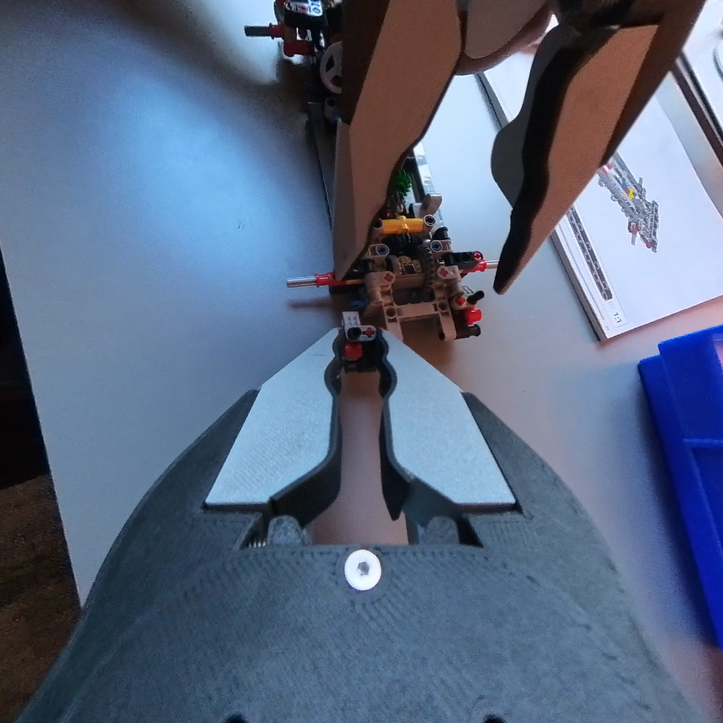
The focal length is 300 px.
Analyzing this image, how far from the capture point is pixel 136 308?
0.498ft

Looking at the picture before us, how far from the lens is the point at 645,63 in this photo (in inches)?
3.94

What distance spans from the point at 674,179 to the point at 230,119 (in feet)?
1.232

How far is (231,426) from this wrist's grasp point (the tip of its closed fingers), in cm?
8.5

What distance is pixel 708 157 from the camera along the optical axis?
12.02 inches

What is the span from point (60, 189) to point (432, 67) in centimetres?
18.5

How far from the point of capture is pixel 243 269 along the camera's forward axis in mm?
169

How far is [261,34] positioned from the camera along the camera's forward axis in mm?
188

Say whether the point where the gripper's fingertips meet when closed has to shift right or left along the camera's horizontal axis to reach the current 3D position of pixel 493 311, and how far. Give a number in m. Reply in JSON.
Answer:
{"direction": "right", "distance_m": 0.089}

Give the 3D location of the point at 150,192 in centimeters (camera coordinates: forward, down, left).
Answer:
(16.5, -9.2, 11.5)

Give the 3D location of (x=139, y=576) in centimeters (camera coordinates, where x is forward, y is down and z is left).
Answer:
(5.2, 3.7, 3.8)

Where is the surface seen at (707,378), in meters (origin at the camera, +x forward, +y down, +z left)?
(0.175, 0.010, -0.199)

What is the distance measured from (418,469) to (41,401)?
168 millimetres

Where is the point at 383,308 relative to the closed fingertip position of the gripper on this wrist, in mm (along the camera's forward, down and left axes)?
(10, -14, -12)

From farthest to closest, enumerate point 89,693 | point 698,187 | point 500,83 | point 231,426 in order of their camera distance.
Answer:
point 698,187 > point 500,83 > point 231,426 > point 89,693

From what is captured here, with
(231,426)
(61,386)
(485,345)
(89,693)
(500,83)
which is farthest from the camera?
(500,83)

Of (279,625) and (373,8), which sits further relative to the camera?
(373,8)

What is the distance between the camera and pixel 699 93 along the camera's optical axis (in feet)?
1.073

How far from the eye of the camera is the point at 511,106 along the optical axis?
0.798 feet

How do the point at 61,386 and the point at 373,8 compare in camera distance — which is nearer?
the point at 373,8

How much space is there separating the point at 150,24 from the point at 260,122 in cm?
8.6

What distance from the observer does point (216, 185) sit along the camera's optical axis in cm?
17.5

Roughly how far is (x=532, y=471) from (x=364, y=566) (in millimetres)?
45

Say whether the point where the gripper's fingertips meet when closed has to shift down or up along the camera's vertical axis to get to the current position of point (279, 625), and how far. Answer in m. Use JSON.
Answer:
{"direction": "down", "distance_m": 0.052}

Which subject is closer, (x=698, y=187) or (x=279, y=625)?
(x=279, y=625)

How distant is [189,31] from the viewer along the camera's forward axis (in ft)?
0.626

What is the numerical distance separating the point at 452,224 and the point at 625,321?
0.490ft
